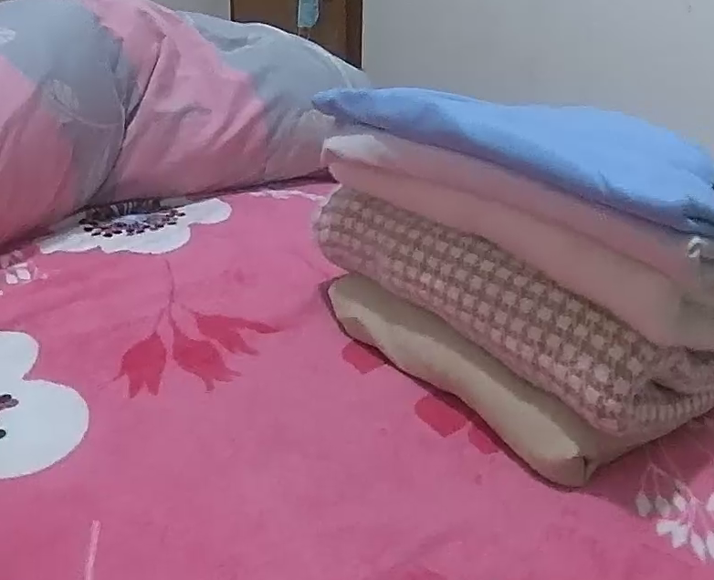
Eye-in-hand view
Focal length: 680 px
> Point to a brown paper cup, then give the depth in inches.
brown paper cup not found
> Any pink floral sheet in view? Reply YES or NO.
YES
